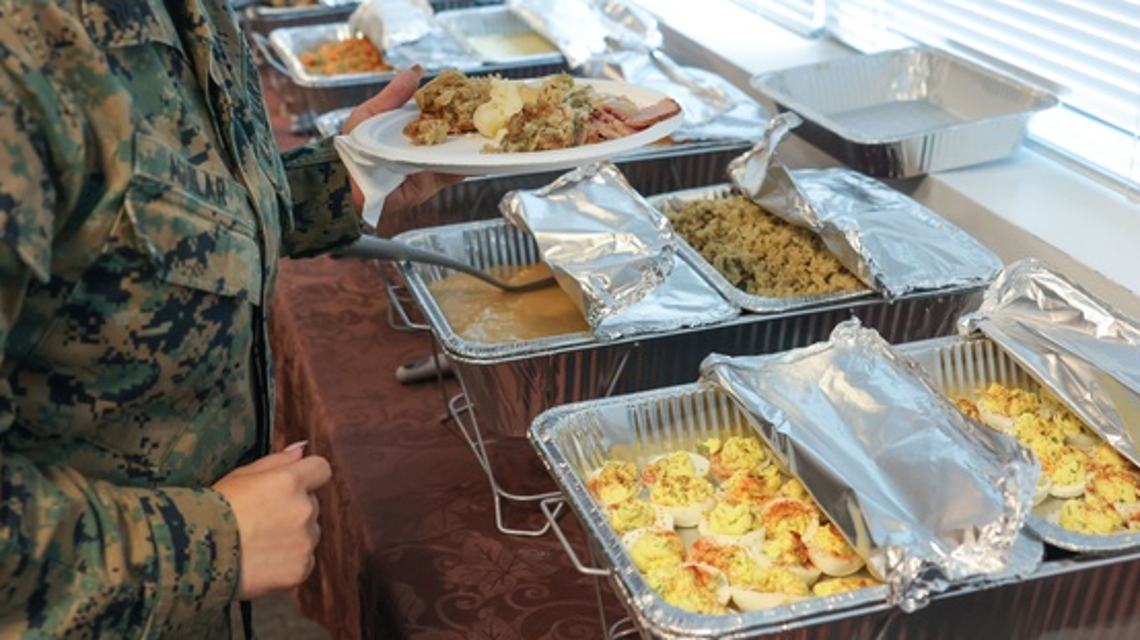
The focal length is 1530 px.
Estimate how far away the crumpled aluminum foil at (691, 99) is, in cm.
169.5
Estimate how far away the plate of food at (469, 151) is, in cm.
151.2
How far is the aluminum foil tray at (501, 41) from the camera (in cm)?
220.9
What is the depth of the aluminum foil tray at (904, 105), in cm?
162.6
